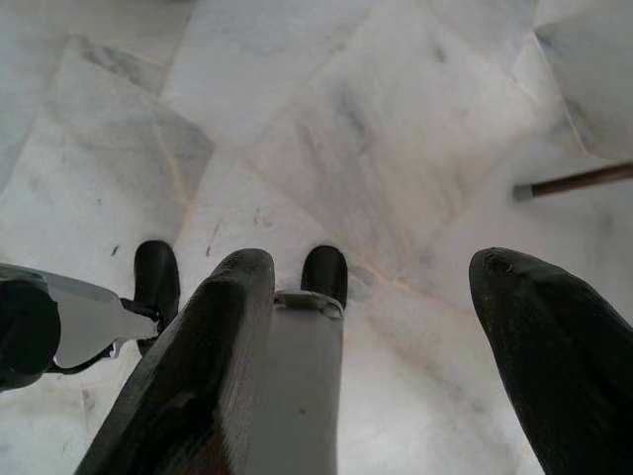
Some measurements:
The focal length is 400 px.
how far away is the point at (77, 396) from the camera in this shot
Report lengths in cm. 68.0 cm.
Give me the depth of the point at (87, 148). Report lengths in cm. 67.9 cm.
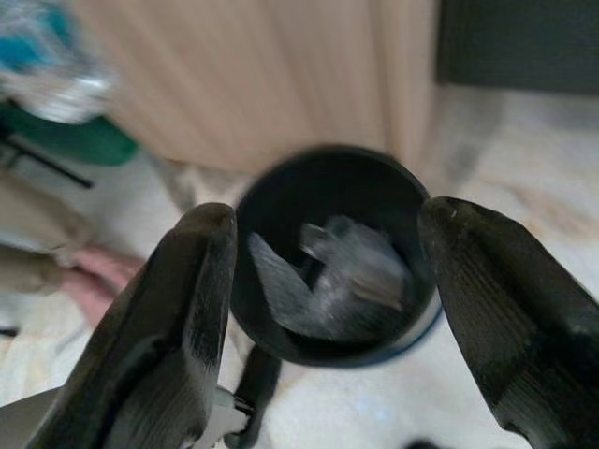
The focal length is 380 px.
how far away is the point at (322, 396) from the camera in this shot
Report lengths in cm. 67.1 cm.
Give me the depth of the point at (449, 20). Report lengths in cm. 47.4 cm.
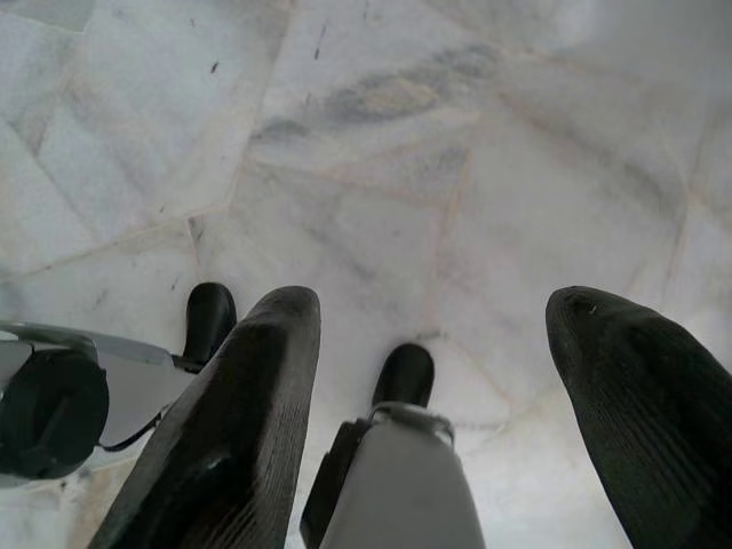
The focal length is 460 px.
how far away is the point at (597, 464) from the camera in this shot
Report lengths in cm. 8.3 cm.
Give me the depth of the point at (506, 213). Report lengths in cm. 64.4 cm.
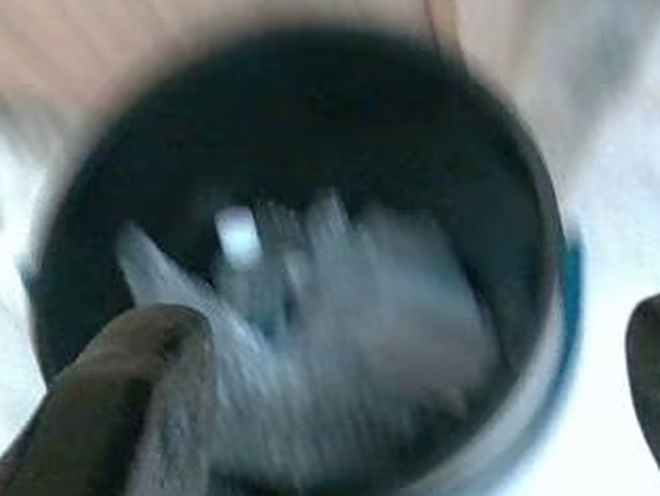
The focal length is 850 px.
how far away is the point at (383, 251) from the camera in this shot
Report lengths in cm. 63.6 cm.
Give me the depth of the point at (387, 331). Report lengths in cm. 57.1 cm.
